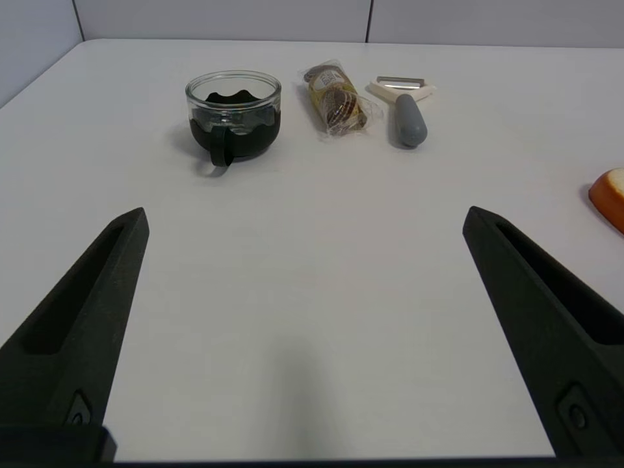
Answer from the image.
What's the difference between how far the point at column 155, row 113 is and how far the point at column 463, row 245 is from the camera (inches)? Roughly is fine. Reply in plain English. Answer: Depth difference is 5 inches.
Which has the larger depth value, the point at column 151, row 21 or the point at column 615, row 182? Reply in plain English. Answer: The point at column 151, row 21 is the more distant one.
For this image, determine the depth of the point at column 608, row 213. Measure in inches. Roughly is fine. Reply in plain English. Answer: About 12 inches from the camera.
The point at column 21, row 62 vs the point at column 438, row 298: how much deeper into the scene is the first (inches)? Roughly is fine. Reply in plain English. Answer: The point at column 21, row 62 is 8 inches farther back.
What distance separates the point at column 155, row 113 from the point at column 463, row 245 (inches)? Roughly is fine. Reply in plain English. Answer: Roughly 12 inches.
Give me the direct distance from the point at column 21, row 62 to the point at column 151, row 21. Measure in inches. Roughly is fine. Reply in plain English. Answer: roughly 8 inches
Tell me the distance between the point at column 615, row 182 and the point at column 438, row 298. Measure in inches. Roughly is fine. Reply in plain English. Answer: Roughly 7 inches in a straight line.
